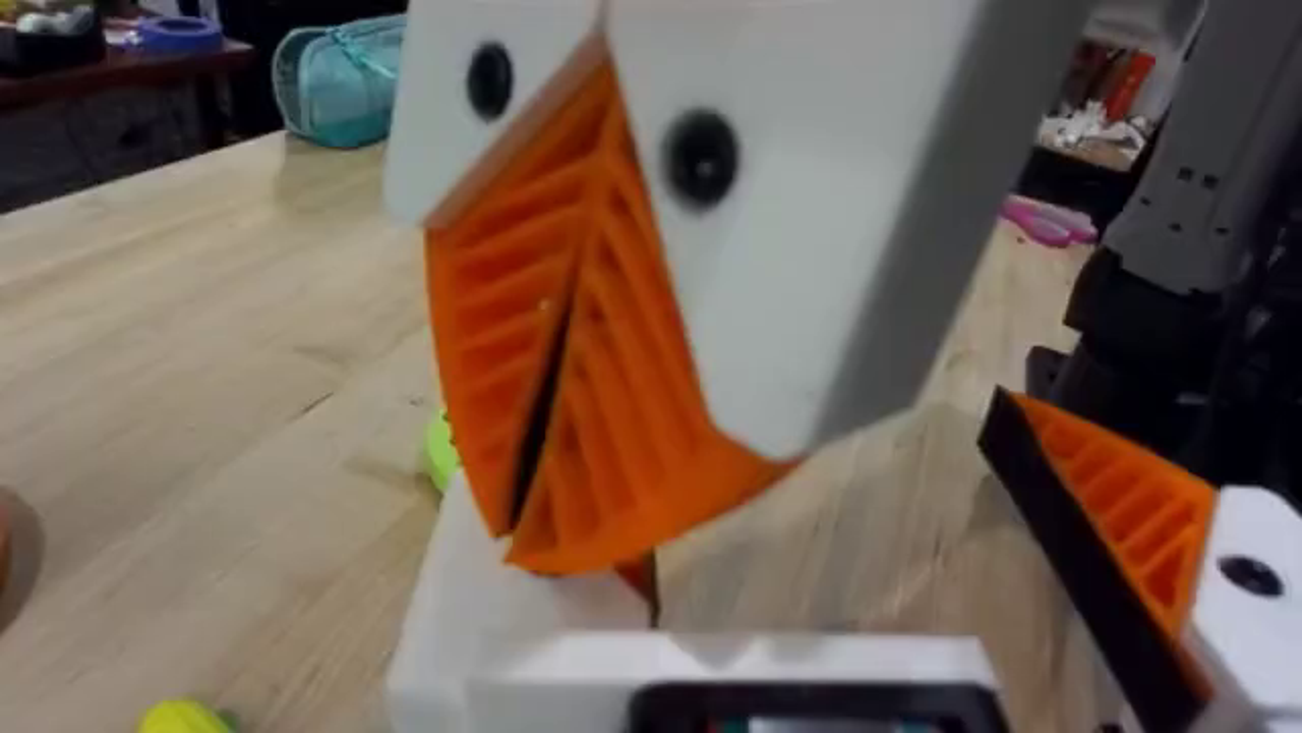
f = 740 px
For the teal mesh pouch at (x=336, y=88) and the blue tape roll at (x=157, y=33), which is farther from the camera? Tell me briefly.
My answer is the blue tape roll.
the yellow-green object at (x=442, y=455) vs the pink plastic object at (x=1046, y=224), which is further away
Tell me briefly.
It would be the pink plastic object.
